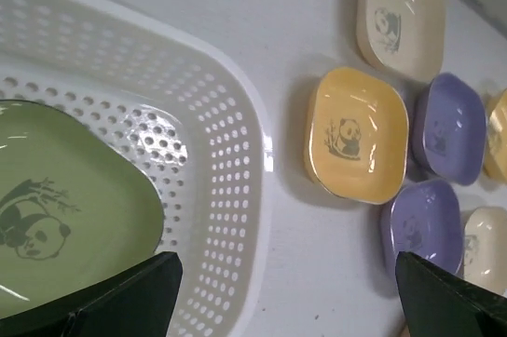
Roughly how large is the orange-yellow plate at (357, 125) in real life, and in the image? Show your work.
True size ≈ 14.1 cm
Edges: (351, 198), (362, 72)
Apparent size = sqrt((362 - 351)^2 + (198 - 72)^2) = 126 px
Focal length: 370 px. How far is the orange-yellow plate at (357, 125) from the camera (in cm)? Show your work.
Distance from the camera = focal length * true size / apparent size = 370 * 14.1 / 126 = 41.4 cm
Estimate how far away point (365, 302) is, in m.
0.457
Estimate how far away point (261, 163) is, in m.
0.274
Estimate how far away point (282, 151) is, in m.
0.385
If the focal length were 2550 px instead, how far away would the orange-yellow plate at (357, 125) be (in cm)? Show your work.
Distance from the camera = focal length * true size / apparent size = 2550 * 14.1 / 126 = 285.4 cm
